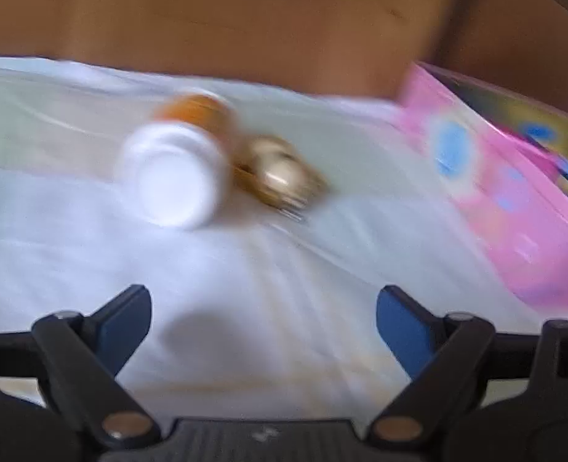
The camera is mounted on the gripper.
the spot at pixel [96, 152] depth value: 10.2 inches
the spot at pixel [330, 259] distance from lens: 9.5 inches
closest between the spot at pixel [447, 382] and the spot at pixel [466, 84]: The spot at pixel [447, 382]
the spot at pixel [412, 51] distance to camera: 19.8 inches
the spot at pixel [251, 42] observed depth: 17.4 inches
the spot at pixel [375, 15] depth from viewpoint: 18.2 inches
